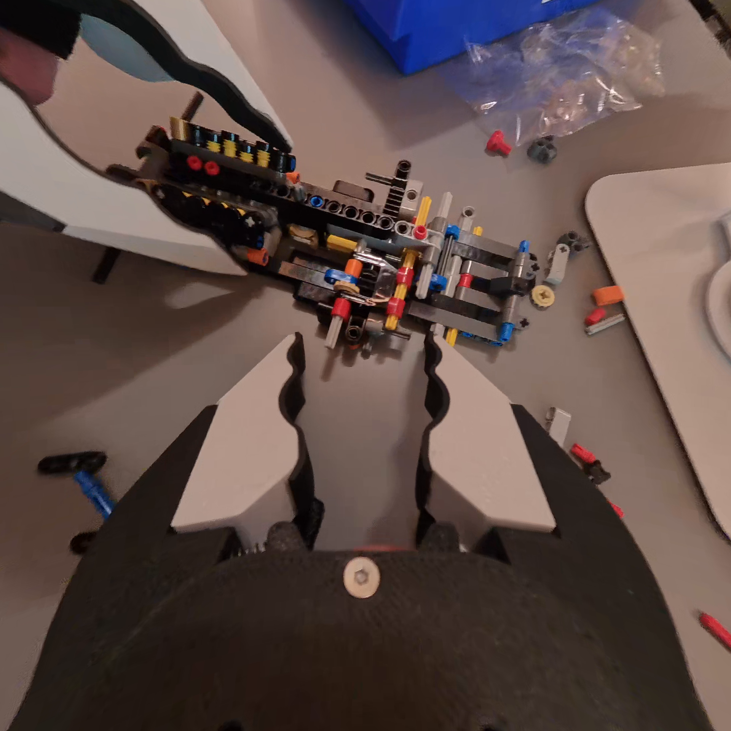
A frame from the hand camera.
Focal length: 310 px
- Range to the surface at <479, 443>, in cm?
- 8 centimeters
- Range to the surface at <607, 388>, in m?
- 0.16 meters
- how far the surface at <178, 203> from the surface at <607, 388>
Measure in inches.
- 9 inches
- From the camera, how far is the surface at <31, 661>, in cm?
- 11 centimeters
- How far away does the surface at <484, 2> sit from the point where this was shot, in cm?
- 19 centimeters
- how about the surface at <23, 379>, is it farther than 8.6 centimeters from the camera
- yes
